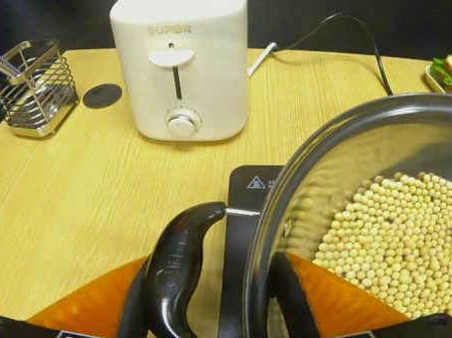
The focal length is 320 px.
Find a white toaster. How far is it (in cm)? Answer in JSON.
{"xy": [177, 18], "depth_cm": 22.9}
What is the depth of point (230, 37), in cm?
24.7
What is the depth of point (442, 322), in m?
0.060
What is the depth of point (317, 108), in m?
0.358
